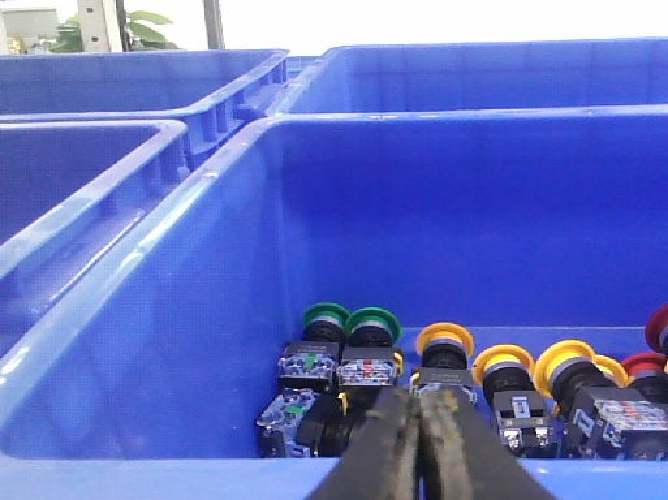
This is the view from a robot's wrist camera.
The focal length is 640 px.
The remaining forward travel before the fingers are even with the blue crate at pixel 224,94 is 42 cm.
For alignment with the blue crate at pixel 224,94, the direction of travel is left.
